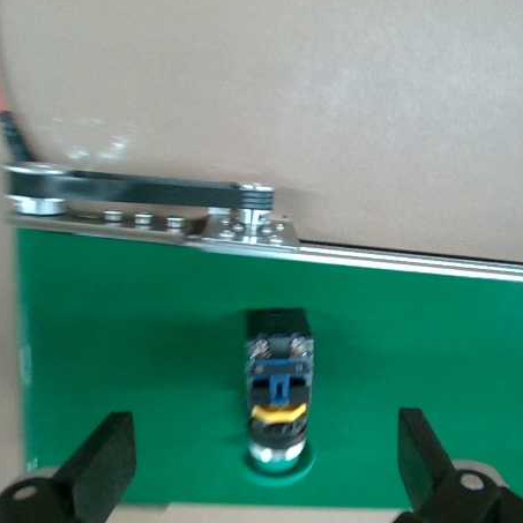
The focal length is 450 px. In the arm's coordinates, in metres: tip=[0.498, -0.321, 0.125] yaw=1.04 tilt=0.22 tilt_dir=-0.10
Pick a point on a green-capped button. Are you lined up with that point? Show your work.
Green-capped button: pixel (279, 413)
Going straight down, the gripper lands at: (265, 364)
Offset right in the picture ≈ 0.005 m
Offset up in the picture ≈ -0.025 m
Picture right, in the arm's axes = (cos(yaw), sin(yaw)) = (cos(1.04), sin(1.04)) = (0.506, 0.862)
Picture up, in the arm's axes = (-sin(yaw), cos(yaw)) = (-0.862, 0.506)
Move = offset right · picture right + offset up · picture up = 0.005 · (0.506, 0.862) + (-0.025) · (-0.862, 0.506) = (0.024, -0.008) m
Goal = tip + move = (0.498, -0.321) + (0.024, -0.008) = (0.522, -0.329) m
Length of the move = √(0.024² + (-0.008)²) = 0.025 m
Lined up (within 0.02 m)? 0.025 ≥ 0.02, so no
